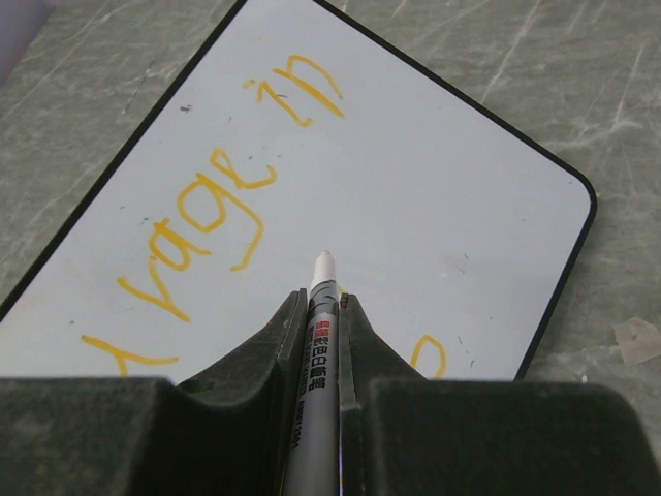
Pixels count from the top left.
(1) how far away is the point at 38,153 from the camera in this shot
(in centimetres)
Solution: 61.0
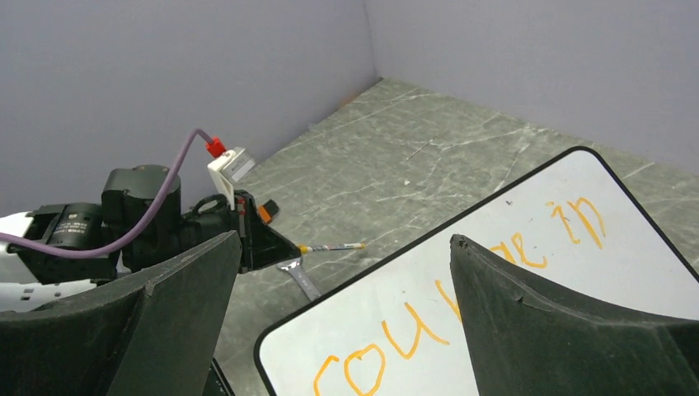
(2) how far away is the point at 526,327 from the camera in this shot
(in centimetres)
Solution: 8.2
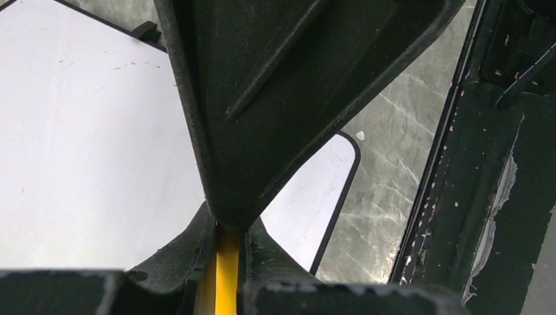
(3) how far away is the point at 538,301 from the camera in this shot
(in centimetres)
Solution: 37.3
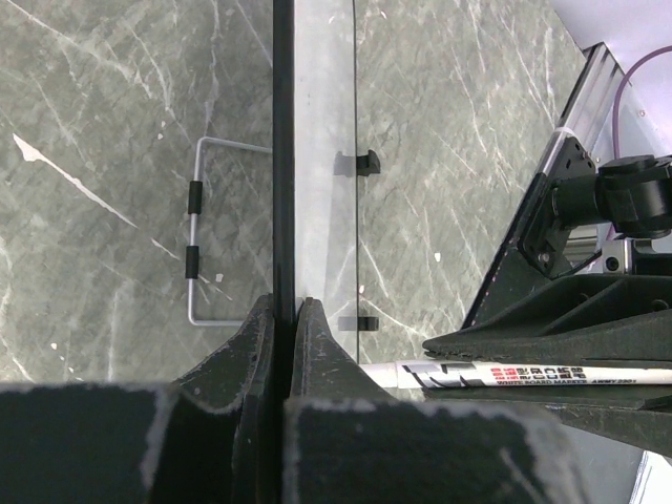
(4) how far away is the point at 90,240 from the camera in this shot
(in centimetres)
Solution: 31.9
